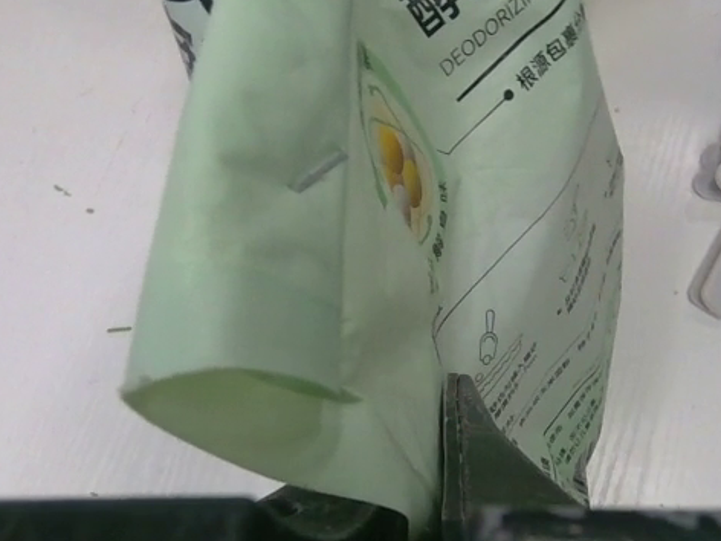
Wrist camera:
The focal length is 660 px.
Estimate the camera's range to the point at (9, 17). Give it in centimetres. 38.4 centimeters
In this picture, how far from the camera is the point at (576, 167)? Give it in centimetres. 14.6 centimeters
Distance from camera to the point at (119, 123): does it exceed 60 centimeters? no
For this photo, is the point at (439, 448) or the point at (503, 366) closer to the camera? the point at (439, 448)
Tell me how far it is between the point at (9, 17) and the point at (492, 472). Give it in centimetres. 39.2 centimeters
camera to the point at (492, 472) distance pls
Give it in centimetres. 8.4 centimeters
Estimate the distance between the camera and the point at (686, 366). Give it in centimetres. 29.5 centimeters
